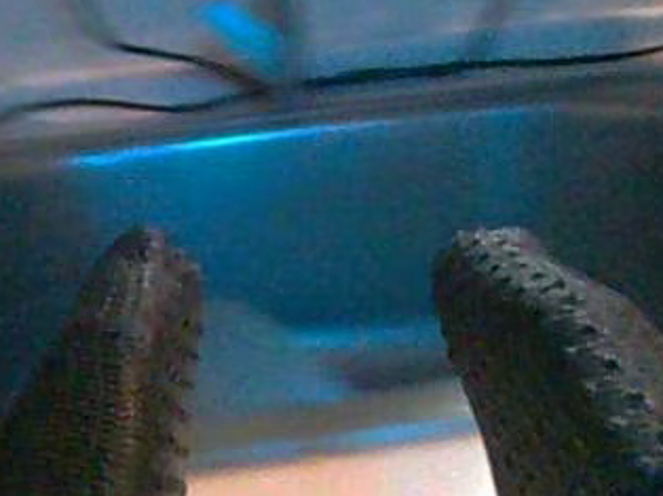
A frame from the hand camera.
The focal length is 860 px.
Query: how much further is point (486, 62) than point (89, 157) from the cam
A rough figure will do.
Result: 12 centimeters
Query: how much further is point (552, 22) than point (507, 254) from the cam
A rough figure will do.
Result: 58 centimeters
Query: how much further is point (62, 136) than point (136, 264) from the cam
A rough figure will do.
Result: 49 centimeters
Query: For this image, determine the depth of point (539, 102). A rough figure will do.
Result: 58 centimeters
